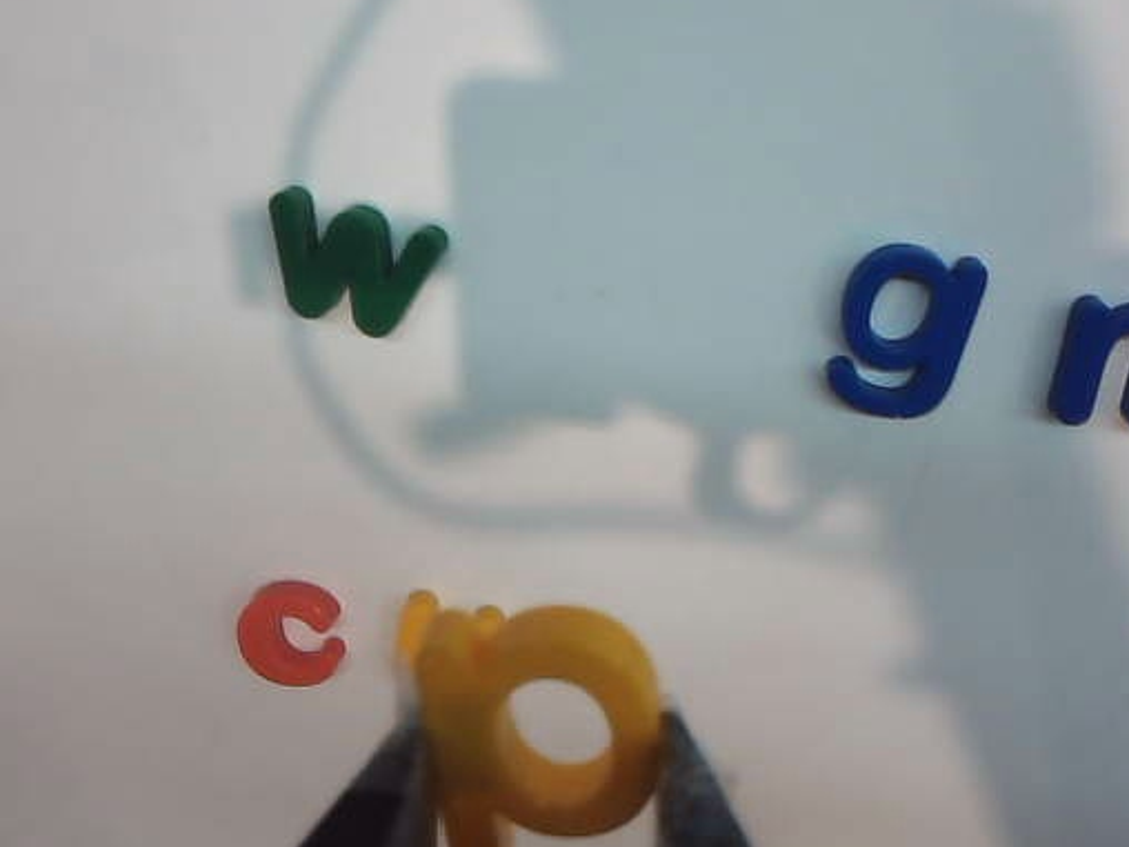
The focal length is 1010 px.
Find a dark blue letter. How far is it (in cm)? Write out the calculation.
Position in the image: (930, 350)
Opposite edges: (884, 414), (924, 250)
Size in the image = sqrt((924 - 884)^2 + (414 - 250)^2) = 169 px
True size ≈ 3.2 cm
Distance = focal length * true size / size in the image = 1010 * 3.2 / 169 = 19.1 cm
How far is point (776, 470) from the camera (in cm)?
19.9
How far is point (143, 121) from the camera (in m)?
0.190
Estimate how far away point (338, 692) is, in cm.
22.9
